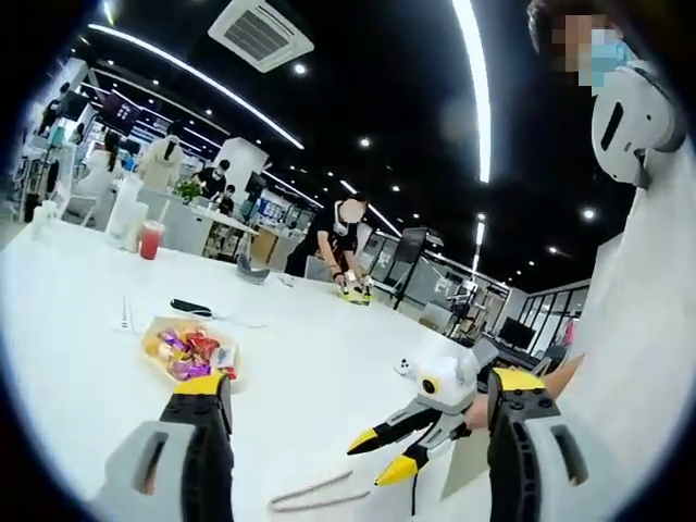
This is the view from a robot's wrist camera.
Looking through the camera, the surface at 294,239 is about 495.4 centimeters away.
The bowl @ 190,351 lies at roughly 32.7 centimeters from the camera.
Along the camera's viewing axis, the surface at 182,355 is 30.3 centimeters out.
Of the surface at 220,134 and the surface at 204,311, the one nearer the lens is the surface at 204,311.
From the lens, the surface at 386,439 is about 24.1 centimeters away.
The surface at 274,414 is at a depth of 32.0 centimeters.
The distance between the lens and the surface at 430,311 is 516.1 centimeters.
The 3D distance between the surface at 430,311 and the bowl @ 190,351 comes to 532.7 centimeters.
